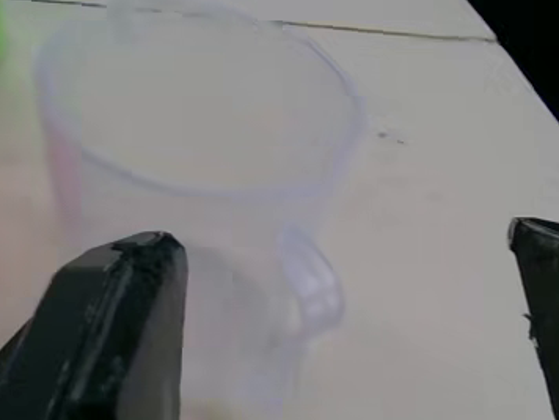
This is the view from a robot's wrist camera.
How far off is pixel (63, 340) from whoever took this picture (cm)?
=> 6 centimetres
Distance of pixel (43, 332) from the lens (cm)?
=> 6 centimetres
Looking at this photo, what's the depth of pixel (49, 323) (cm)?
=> 6 centimetres
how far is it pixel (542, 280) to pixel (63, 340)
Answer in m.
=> 0.07 metres
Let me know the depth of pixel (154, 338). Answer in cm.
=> 7 centimetres
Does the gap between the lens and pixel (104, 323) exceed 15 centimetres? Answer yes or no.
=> No
